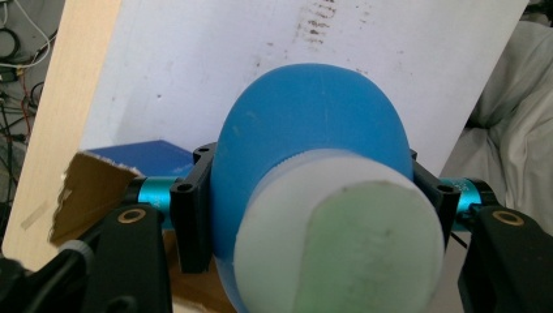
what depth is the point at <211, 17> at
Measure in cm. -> 38.5 cm
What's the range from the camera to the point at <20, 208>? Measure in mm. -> 468 mm
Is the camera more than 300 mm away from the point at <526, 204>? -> Yep
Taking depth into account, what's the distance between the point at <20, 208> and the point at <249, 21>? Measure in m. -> 0.482 m
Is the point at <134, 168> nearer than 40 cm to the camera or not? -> Yep
